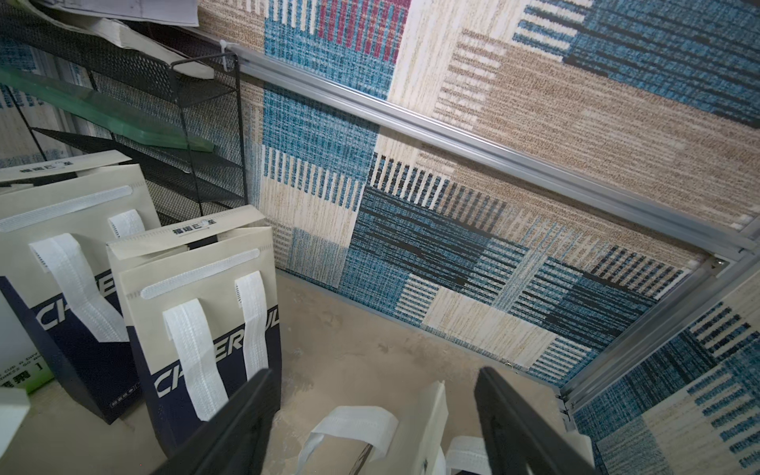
**Question:** What movement along the gripper's own three axes takes its tips to the white strap handle at pixel (x=368, y=424)?
A) left: 0.7 centimeters / up: 13.0 centimeters / forward: 6.3 centimeters B) left: 0.7 centimeters / down: 13.0 centimeters / forward: 6.3 centimeters
**Answer:** B

**Question:** The beige bag at pixel (x=61, y=218), relative to the gripper: left side or right side?
A) left B) right
**Answer:** A

**Question:** What advance is still needed to bring the fingertips level with the beige bag at pixel (x=61, y=218)?
A) 15.7 centimeters B) 7.7 centimeters
**Answer:** A

